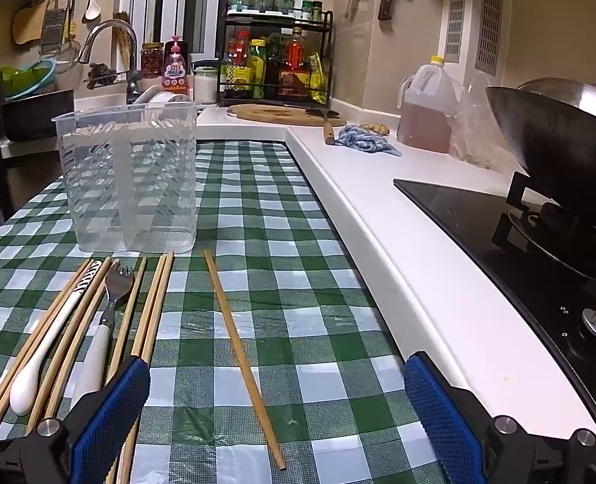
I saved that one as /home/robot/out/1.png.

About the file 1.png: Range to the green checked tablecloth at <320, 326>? About 25.8 cm.
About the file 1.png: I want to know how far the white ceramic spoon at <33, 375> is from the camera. Roughly 15.8 cm from the viewpoint.
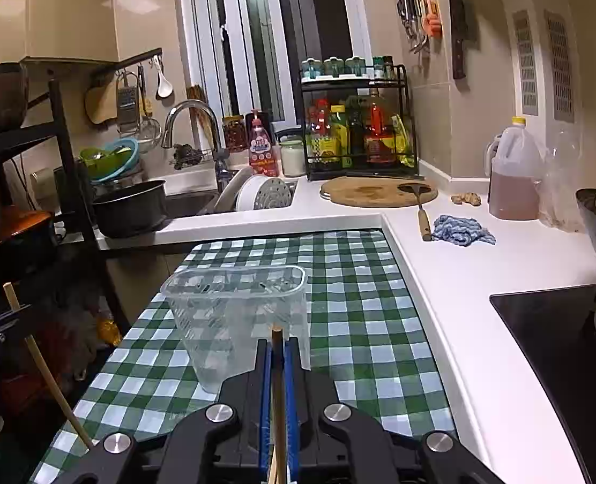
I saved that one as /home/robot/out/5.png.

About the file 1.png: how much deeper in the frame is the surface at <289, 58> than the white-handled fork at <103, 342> It's 85.2 cm deeper.
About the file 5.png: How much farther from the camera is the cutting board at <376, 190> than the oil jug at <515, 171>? About 26.7 cm.
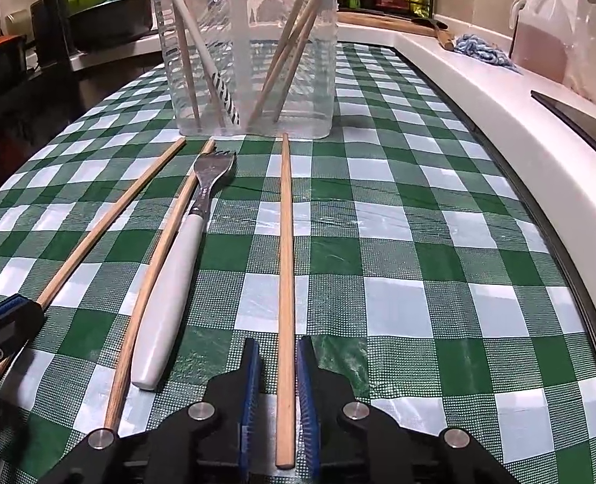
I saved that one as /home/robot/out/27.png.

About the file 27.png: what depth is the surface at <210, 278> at 15.6 cm from the camera.
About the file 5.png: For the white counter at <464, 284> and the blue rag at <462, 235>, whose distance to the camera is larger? It would be the blue rag.
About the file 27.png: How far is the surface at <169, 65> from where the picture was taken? The camera is 23.3 cm from the surface at <169, 65>.
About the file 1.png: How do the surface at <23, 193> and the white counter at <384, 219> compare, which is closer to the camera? The white counter at <384, 219>.
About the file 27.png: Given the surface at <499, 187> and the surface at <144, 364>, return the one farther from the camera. The surface at <499, 187> is deeper.
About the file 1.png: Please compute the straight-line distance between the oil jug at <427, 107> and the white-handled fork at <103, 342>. ~79.7 cm
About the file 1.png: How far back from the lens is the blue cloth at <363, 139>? 61.7 cm.
